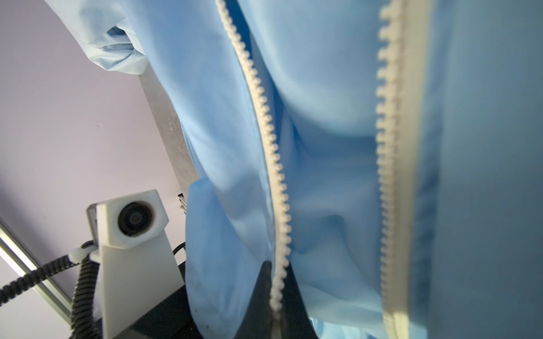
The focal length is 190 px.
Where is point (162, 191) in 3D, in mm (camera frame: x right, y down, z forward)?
(-392, 91, 669)

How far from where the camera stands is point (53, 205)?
0.498 meters

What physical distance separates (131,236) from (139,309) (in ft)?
0.145

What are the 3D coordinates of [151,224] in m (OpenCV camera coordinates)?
(-0.083, 0.039, 0.128)

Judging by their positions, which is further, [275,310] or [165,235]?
[165,235]

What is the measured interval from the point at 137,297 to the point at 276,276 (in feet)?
0.352

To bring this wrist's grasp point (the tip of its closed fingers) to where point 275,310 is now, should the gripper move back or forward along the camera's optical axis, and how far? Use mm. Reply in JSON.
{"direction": "back", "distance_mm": 28}

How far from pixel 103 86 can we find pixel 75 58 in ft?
0.231

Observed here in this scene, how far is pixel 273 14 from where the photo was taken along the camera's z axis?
5.1cm

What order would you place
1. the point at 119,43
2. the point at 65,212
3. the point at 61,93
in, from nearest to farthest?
the point at 119,43, the point at 61,93, the point at 65,212

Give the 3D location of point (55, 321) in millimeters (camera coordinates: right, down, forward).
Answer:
(-631, 429, 552)

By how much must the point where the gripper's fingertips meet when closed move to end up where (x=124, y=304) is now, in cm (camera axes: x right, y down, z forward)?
(-9.1, 3.0, 2.2)

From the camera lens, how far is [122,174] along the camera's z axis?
0.579 m

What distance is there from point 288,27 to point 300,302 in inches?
3.18

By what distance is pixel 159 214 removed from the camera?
13.2cm

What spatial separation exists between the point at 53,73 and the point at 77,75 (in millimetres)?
39

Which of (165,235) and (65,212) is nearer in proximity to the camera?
(165,235)

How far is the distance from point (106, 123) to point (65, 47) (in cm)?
17.4

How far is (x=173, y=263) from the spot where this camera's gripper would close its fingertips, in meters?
0.089

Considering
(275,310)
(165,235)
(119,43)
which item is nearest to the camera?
(275,310)

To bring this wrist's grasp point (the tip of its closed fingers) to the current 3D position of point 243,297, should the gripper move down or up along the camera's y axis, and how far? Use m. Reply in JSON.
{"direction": "down", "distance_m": 0.025}

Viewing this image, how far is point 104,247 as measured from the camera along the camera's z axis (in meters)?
0.111

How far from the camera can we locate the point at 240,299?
0.114m

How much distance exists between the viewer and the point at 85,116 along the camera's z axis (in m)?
0.497

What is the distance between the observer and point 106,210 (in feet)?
0.354

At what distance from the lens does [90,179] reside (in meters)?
0.534

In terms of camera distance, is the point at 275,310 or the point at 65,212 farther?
the point at 65,212
